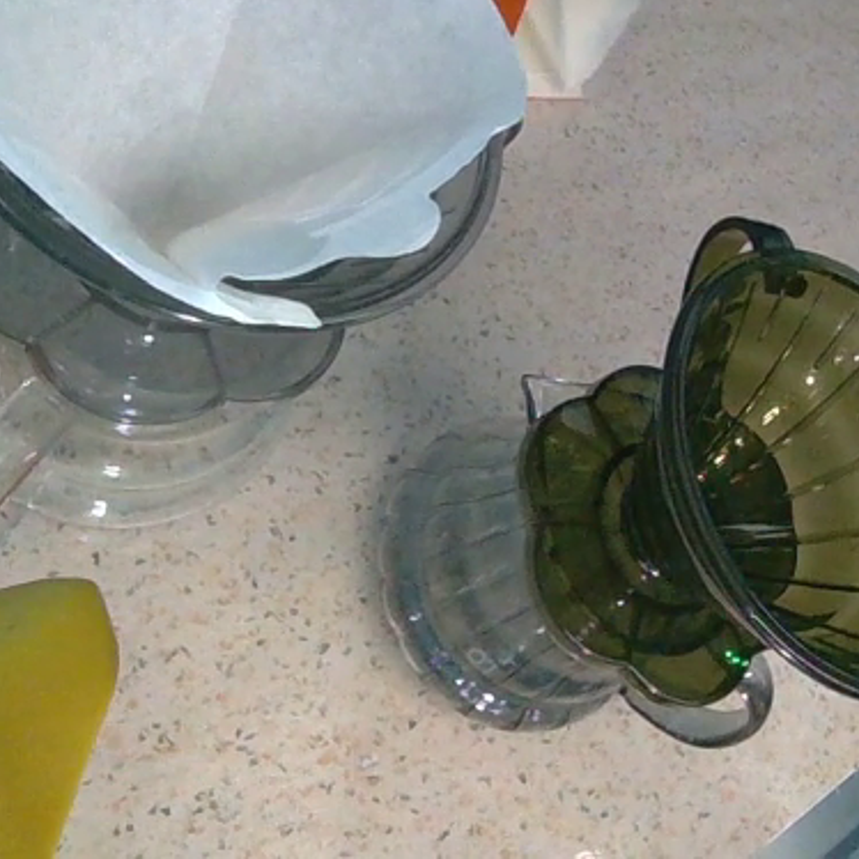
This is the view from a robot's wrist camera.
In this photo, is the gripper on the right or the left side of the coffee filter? Right.
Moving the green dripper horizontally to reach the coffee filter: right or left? Left.
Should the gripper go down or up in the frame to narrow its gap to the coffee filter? Up.
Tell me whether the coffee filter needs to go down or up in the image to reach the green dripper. Down.
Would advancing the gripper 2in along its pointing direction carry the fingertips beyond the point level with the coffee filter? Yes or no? No.
